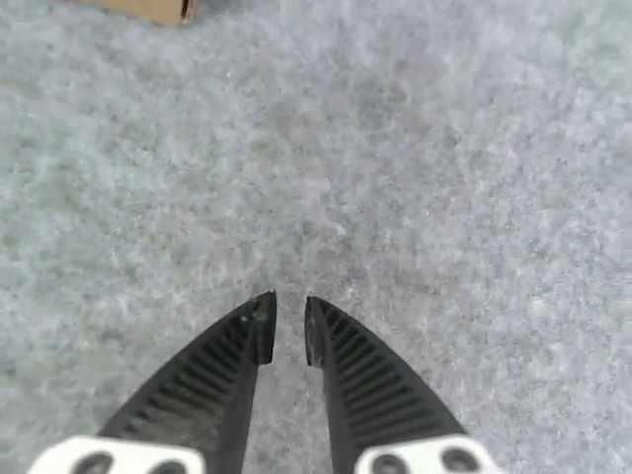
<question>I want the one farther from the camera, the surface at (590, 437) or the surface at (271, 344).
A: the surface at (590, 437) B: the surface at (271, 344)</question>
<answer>A</answer>
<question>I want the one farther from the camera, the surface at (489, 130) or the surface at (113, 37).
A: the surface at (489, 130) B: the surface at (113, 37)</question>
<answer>A</answer>
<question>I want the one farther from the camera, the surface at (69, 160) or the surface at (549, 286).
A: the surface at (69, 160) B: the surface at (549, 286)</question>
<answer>B</answer>
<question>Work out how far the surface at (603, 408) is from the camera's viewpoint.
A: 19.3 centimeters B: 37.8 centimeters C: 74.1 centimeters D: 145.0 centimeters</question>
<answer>A</answer>
